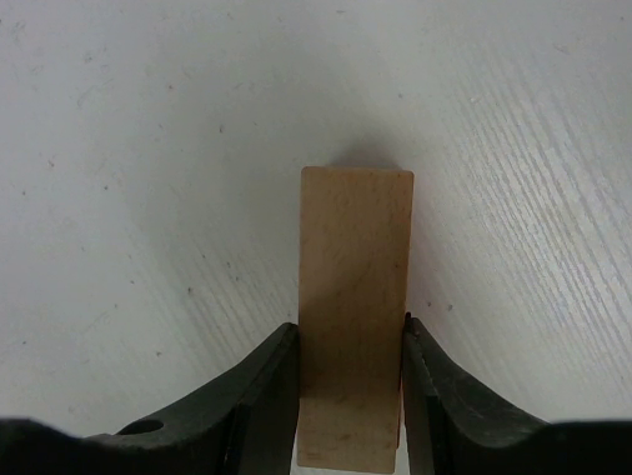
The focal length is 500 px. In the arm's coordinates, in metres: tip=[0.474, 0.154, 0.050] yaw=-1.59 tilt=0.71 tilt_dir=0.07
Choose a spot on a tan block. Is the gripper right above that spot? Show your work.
Tan block: pixel (355, 275)
Spot straight below the gripper: (352, 329)
Error right in the picture: about 0.003 m
Error up in the picture: about 0.019 m
Picture right, in the arm's axes = (cos(yaw), sin(yaw)) = (cos(-1.59), sin(-1.59)) = (-0.019, -1.000)
Picture up, in the arm's axes = (-sin(yaw), cos(yaw)) = (1.000, -0.019)
Move = error right * picture right + error up * picture up = 0.003 * (-0.019, -1.000) + 0.019 * (1.000, -0.019) = (0.019, -0.003) m
Target = tip + move = (0.474, 0.154) + (0.019, -0.003) = (0.493, 0.151) m
Distance to move = sqrt(0.019^2 + (-0.003)^2) = 0.019 m
Lined up (within 0.02 m)? 0.019 < 0.02, so yes
